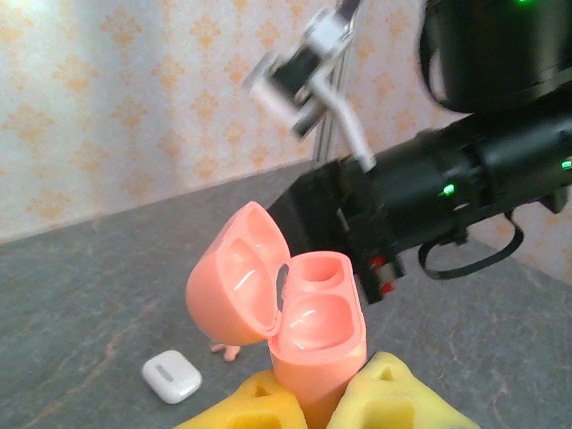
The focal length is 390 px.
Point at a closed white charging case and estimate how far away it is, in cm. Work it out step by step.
Pixel: (171, 377)
Edges: (154, 390), (189, 361)
Apparent size = sqrt((189 - 154)**2 + (390 - 361)**2) = 45 px
Physical size ~ 4.4 cm
Distance = focal length * physical size / apparent size = 390 * 4.4 / 45 = 38.1 cm
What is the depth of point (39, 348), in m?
0.428
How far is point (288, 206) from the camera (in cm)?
19.5
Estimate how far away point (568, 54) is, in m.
0.170
